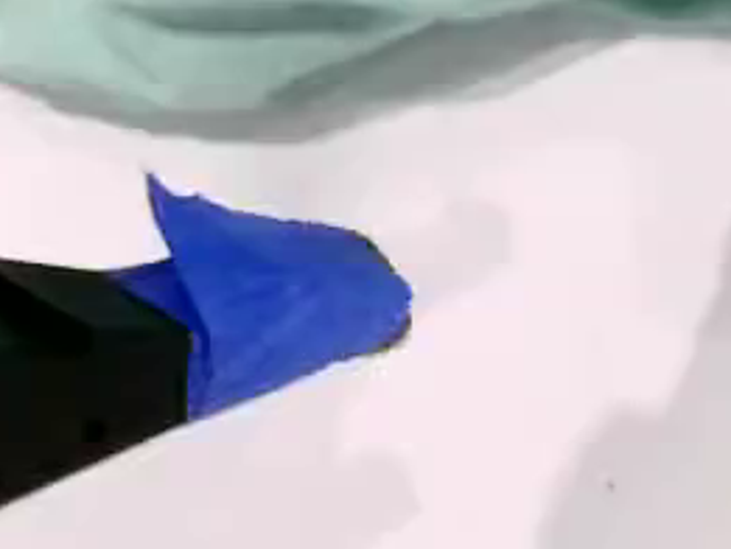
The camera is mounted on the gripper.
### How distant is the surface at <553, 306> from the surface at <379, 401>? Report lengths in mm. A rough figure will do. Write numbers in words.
Thirty-seven millimetres

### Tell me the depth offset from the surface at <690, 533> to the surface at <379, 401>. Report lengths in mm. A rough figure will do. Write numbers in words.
Forty-two millimetres

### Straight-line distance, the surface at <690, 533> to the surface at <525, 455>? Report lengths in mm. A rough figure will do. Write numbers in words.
Thirty millimetres

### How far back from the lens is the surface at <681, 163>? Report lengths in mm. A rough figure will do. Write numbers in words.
One hundred fifty-six millimetres

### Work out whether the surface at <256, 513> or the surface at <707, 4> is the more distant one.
The surface at <256, 513>

